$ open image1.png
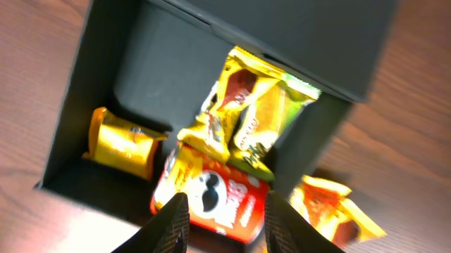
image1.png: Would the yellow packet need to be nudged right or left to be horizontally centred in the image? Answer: Right
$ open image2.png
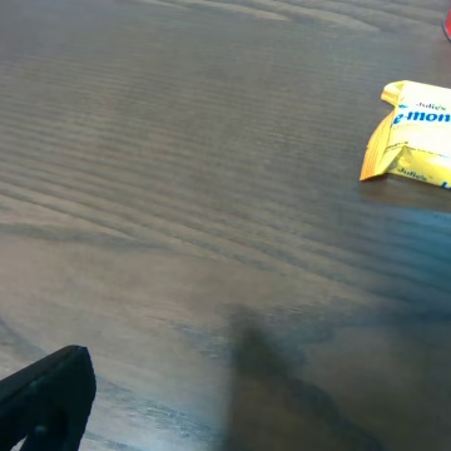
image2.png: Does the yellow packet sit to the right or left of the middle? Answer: Right
